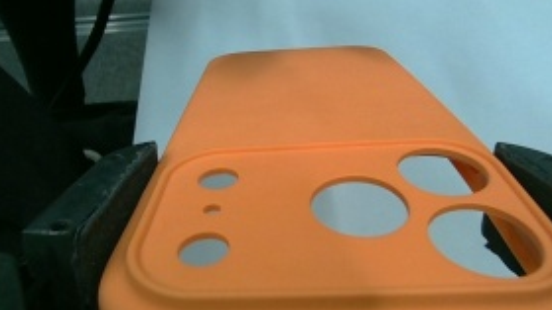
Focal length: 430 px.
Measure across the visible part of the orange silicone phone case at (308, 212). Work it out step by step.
Real span ≈ 6.7 cm
Endpoints: (135, 212), (541, 212)
Apparent span = 541 − 135 = 406 px
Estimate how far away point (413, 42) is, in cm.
31.9
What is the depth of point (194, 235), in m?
0.067
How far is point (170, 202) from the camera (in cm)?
7.4
